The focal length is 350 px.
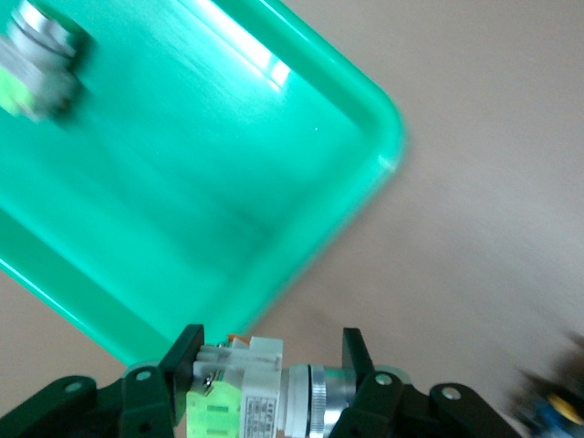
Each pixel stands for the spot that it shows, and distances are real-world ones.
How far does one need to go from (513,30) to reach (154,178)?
0.231 meters

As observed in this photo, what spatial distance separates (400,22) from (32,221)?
0.286 meters

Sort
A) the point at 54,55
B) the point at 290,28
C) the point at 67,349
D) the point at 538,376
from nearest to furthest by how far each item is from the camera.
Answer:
the point at 290,28, the point at 54,55, the point at 538,376, the point at 67,349

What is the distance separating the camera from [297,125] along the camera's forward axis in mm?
218

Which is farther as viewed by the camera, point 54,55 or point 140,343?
point 140,343

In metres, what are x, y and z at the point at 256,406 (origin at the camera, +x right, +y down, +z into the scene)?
(-0.013, 0.063, 0.121)

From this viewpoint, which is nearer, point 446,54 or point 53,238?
point 446,54

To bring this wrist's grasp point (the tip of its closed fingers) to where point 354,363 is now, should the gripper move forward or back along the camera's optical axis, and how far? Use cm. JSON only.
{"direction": "back", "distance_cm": 3.7}

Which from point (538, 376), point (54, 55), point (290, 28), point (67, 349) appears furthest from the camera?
point (67, 349)

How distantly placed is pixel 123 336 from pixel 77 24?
0.212 meters

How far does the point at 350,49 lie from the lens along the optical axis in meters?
0.203

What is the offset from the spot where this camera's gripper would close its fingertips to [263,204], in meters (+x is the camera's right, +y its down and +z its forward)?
(-0.011, -0.074, 0.070)

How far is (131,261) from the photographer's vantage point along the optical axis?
26.0 centimetres

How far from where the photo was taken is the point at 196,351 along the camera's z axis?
0.148m

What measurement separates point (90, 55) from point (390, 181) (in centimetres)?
20.6

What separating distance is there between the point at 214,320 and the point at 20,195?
170mm

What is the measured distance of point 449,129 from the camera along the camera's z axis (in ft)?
0.683

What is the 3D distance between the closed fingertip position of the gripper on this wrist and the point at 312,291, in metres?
0.088

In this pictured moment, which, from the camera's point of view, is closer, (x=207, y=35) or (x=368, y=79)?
(x=368, y=79)

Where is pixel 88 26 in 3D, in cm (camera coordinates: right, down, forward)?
(-12.9, -12.2, 21.8)

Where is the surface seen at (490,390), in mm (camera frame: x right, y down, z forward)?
(141, 121, 253)

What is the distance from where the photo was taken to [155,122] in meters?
0.229

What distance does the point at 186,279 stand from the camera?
25.7cm

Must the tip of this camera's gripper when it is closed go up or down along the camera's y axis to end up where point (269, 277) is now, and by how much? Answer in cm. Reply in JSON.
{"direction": "up", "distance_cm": 2.7}

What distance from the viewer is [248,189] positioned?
232 mm

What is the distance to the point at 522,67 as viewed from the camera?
0.195 m

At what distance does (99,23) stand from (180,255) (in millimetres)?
156
